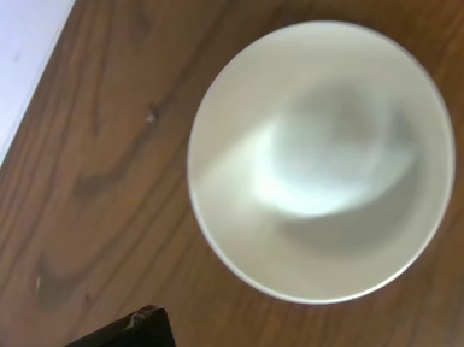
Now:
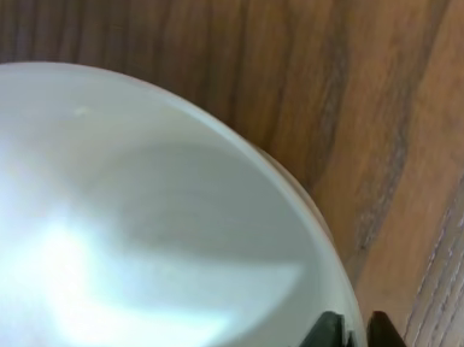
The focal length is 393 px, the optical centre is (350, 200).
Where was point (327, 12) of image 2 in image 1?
out of view
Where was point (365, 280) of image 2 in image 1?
out of view
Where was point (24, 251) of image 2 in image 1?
[356, 189]
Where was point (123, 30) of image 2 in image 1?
[458, 78]
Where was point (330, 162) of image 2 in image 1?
out of view
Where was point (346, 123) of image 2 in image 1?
out of view
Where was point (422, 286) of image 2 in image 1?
out of view
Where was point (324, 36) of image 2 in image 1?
out of view
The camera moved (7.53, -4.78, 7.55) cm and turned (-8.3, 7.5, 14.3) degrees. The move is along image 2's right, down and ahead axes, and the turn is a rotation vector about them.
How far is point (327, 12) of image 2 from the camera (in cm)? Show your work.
Match in image 1: out of view, so can't triangulate
Estimated depth ≈ 10.7 cm
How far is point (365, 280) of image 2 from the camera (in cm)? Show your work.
Match in image 1: out of view, so can't triangulate
Estimated depth ≈ 12.1 cm
